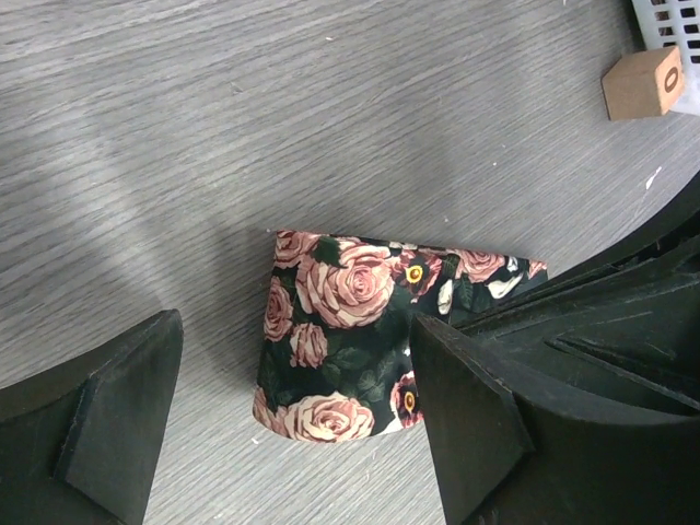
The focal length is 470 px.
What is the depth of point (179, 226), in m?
0.16
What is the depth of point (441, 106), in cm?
22.0
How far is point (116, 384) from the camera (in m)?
0.10
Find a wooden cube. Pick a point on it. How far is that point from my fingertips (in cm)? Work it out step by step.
Where the fingertips would meet: pixel (292, 321), depth ≈ 14.9 cm
Wooden cube: pixel (644, 81), depth ≈ 27.1 cm
Forward = object depth − fingertip depth = 27.1 − 14.9 = 12.2 cm
Right of the fingertips ≈ 20.2 cm
Down from the fingertips ≈ -12.4 cm
Total distance = √(forward² + right² + down²) = √(12.2² + 20.2² + (-12.4)²) = 26.7 cm
